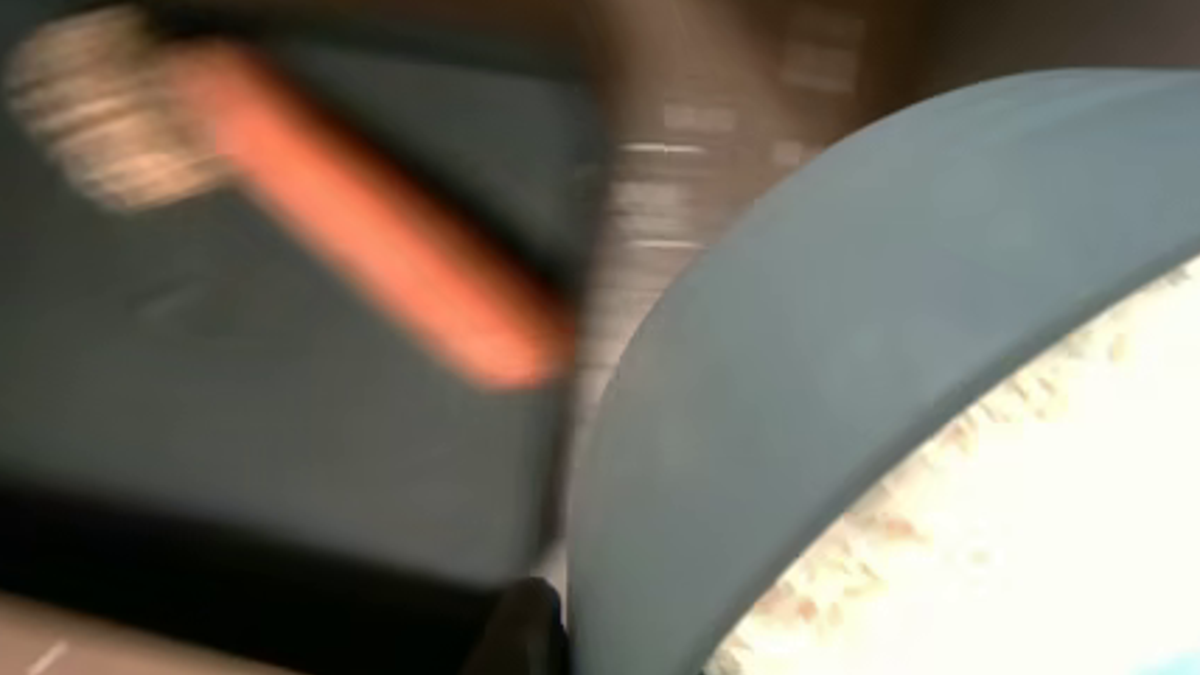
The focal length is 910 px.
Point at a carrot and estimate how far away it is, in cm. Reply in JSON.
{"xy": [427, 270], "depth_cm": 23.9}
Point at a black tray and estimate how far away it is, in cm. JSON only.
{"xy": [79, 401], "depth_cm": 28.9}
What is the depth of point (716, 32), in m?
0.240
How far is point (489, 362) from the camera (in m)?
0.241
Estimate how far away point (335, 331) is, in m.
0.272
